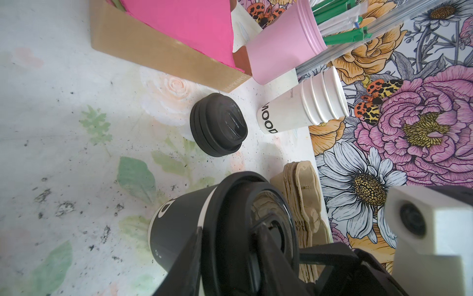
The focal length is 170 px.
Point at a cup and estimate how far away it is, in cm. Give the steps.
Position in the image: (312, 103)
Edge pixels: (294, 87), (306, 125)
Span in the image = sqrt((306 - 294)**2 + (125 - 87)**2) = 40 px
True span ~ 7.3 cm
Distance = focal length * true span / span in the image = 170 * 7.3 / 40 = 31.0 cm
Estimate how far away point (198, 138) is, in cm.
23.0
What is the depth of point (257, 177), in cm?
12.1
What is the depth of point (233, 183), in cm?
10.6
